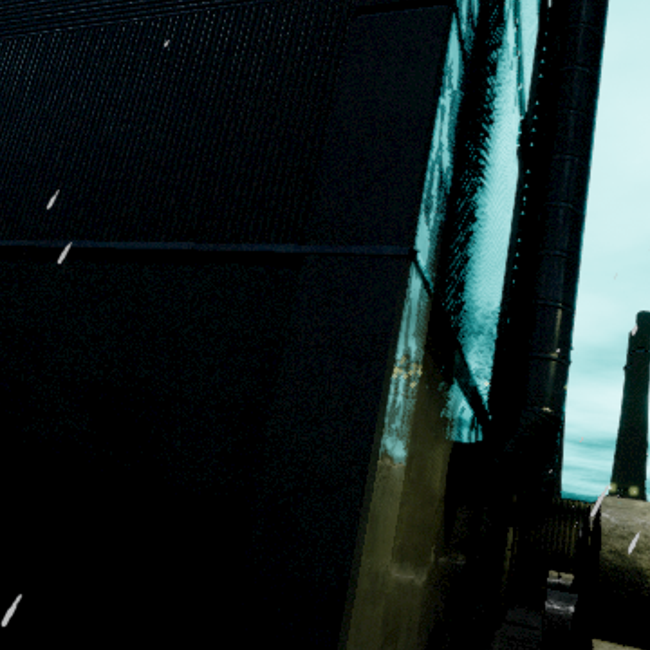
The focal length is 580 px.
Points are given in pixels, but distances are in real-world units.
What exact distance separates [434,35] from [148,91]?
3.28m

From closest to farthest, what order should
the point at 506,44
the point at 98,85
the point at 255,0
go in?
the point at 255,0
the point at 98,85
the point at 506,44

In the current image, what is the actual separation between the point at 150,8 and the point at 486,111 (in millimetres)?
4730

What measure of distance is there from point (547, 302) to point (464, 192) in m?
2.23

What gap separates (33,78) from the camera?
779cm

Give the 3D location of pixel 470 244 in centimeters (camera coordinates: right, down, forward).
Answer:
(216, -113, 857)

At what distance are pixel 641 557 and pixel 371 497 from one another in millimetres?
4258

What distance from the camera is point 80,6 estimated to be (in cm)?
794

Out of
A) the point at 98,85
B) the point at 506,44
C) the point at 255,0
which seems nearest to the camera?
the point at 255,0

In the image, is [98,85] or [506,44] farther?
[506,44]

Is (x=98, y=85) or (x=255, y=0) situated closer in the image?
(x=255, y=0)

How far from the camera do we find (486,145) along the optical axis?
919 centimetres

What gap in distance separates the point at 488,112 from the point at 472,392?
4257mm

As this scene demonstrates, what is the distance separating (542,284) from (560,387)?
160 cm

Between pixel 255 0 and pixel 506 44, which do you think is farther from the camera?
pixel 506 44

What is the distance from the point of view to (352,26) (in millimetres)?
5912

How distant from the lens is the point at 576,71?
390 inches

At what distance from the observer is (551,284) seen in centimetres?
877

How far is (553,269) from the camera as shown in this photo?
8843 millimetres

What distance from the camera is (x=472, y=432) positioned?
1035 centimetres

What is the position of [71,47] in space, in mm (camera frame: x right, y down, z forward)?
(-3068, -3314, 7726)

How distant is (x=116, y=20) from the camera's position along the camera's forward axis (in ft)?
24.9

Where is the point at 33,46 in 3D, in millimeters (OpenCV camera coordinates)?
(-3652, -3449, 8020)
